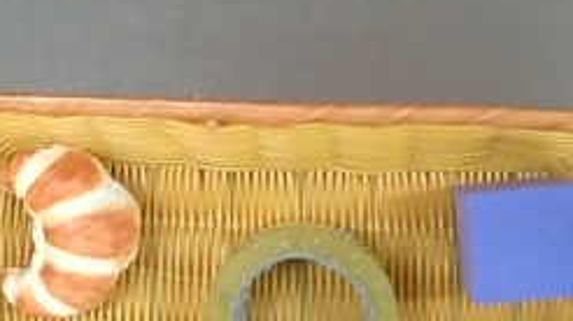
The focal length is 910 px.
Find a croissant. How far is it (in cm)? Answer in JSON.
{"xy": [85, 215], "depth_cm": 50.2}
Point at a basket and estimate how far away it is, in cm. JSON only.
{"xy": [217, 170], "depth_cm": 54.6}
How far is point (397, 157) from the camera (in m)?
0.524
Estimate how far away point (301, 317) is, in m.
0.555
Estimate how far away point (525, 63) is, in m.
0.537
